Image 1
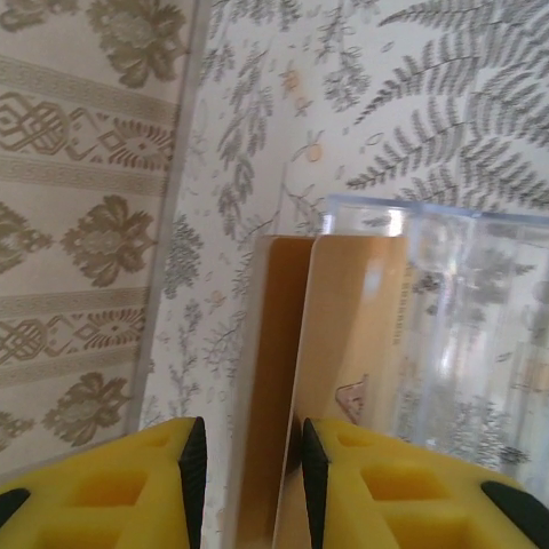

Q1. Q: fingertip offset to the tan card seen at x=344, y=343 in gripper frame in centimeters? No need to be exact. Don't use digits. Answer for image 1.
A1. right by two centimetres / up by one centimetre / forward by two centimetres

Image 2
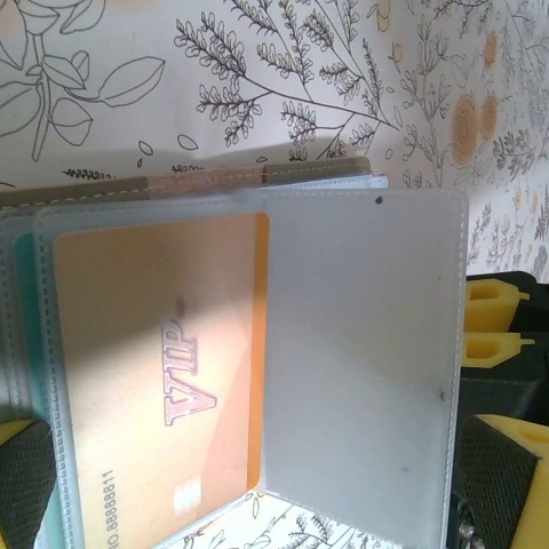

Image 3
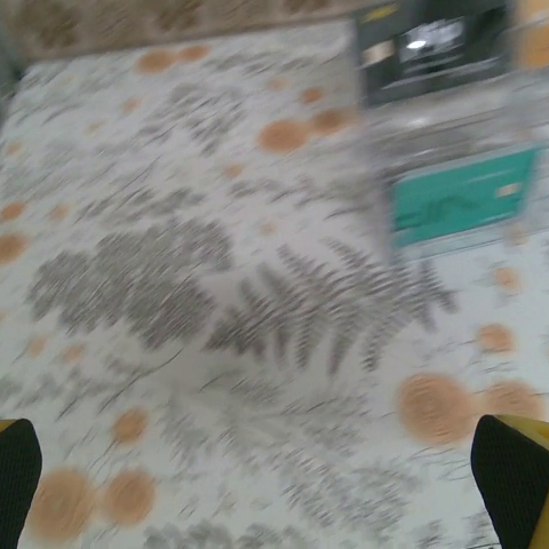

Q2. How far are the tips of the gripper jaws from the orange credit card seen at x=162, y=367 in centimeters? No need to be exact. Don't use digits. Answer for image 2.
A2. three centimetres

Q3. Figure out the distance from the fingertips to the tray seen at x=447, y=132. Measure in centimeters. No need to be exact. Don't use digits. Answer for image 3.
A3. thirty-three centimetres

